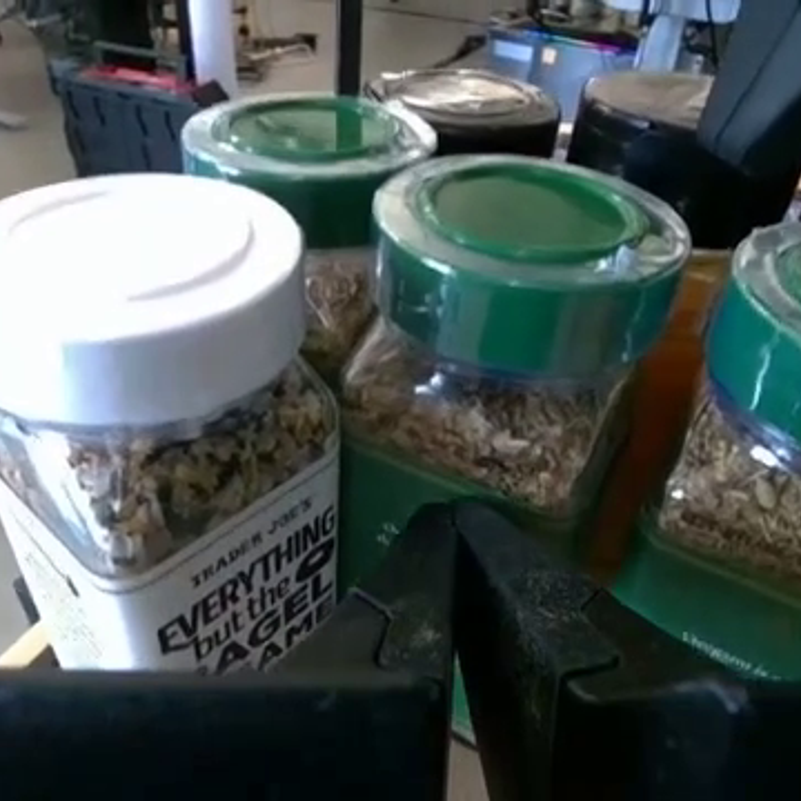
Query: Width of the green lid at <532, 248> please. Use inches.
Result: 1.5 in
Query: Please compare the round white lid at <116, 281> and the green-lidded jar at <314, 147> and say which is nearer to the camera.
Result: the round white lid
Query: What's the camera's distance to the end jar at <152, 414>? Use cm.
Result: 7.9 cm
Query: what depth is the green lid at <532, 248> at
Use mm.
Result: 89 mm
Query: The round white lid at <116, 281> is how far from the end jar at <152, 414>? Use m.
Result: 0.015 m
